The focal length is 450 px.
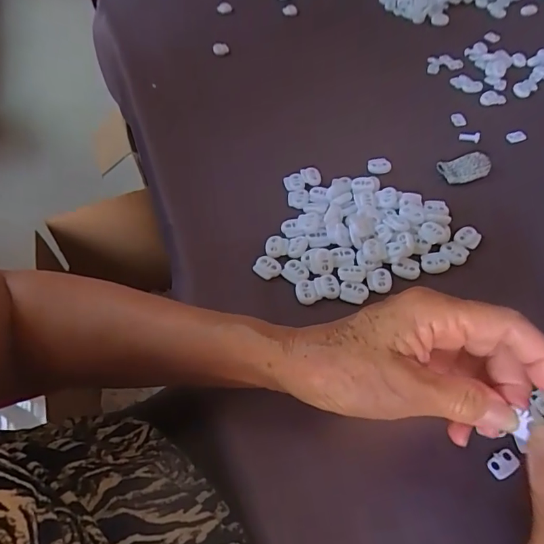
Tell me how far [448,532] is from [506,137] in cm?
38.7

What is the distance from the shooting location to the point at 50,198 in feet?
5.392

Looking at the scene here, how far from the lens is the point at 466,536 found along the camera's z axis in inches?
9.79

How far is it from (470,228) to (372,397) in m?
0.226

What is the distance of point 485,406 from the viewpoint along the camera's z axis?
0.221 meters

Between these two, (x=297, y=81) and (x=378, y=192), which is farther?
(x=297, y=81)

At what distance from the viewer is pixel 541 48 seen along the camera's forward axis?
0.561 m

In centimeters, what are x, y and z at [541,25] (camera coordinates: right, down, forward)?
(36.7, -33.6, 61.7)

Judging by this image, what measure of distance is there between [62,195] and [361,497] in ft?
5.384

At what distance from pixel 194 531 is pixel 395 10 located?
2.298 ft

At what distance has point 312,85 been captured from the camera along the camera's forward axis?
842mm

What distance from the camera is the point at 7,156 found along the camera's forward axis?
1.472 m

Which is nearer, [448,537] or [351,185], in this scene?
[448,537]

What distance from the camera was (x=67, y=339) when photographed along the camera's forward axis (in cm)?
28.9

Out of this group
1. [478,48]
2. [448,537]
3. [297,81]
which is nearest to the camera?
[448,537]

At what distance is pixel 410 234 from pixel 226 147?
0.584 meters

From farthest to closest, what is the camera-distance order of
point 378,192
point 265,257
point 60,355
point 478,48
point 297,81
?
point 297,81, point 478,48, point 378,192, point 265,257, point 60,355

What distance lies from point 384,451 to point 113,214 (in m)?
0.654

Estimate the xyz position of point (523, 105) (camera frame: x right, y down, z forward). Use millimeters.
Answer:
(282, -186, 507)

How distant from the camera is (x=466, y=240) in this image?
38.3 centimetres

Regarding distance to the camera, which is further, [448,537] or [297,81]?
[297,81]

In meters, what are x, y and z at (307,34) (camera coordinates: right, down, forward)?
(0.061, -0.402, 0.767)

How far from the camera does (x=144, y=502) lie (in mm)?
269
